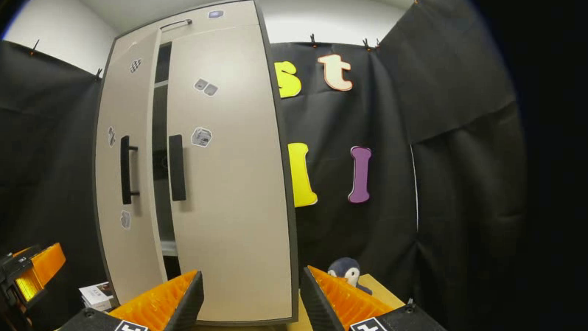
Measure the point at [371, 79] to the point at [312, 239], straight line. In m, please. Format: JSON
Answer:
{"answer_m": 1.008}
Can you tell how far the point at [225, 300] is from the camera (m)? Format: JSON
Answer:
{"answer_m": 0.367}
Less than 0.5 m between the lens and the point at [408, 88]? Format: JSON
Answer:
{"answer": false}
